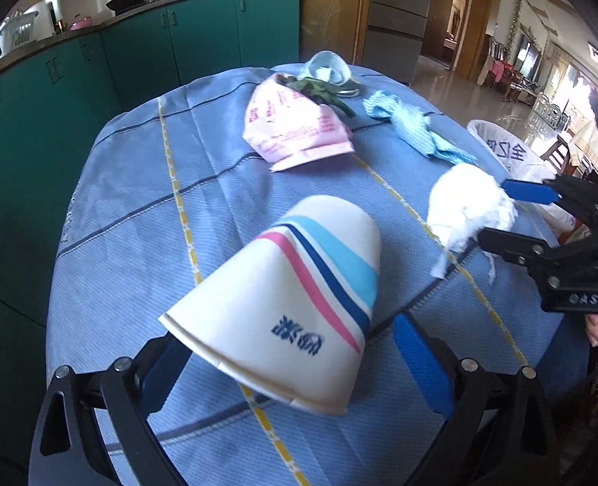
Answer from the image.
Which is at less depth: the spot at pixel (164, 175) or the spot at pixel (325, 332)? The spot at pixel (325, 332).
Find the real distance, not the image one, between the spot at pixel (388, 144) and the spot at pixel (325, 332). 8 inches.
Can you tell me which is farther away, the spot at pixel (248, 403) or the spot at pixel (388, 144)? The spot at pixel (388, 144).
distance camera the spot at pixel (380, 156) 8 inches.
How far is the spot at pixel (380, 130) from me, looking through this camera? 10 inches.
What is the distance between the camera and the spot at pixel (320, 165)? 8 inches.
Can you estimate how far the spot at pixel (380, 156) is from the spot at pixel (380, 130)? 2 inches.
